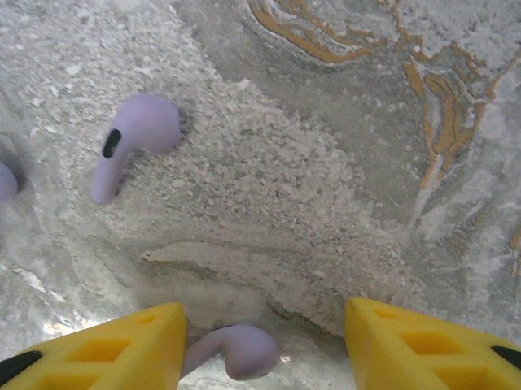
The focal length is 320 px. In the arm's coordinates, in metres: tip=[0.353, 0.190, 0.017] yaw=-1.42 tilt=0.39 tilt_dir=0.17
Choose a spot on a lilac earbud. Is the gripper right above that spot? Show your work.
Lilac earbud: pixel (145, 123)
Spot straight below the gripper: (265, 313)
Error right in the image ≈ -0.029 m
Error up in the image ≈ 0.054 m
Image right, in the arm's axes = (cos(yaw), sin(yaw)) = (cos(-1.42), sin(-1.42)) = (0.150, -0.989)
Image up, in the arm's axes = (-sin(yaw), cos(yaw)) = (0.989, 0.150)
Move = error right × image right + error up × image up = -0.029 × (0.150, -0.989) + 0.054 × (0.989, 0.150) = (0.049, 0.037) m
New position = tip + move = (0.353, 0.190) + (0.049, 0.037) = (0.402, 0.227) m
Distance to move = √(0.049² + 0.037²) = 0.061 m
Lined up (within 0.02 m)? 0.061 ≥ 0.02, so no
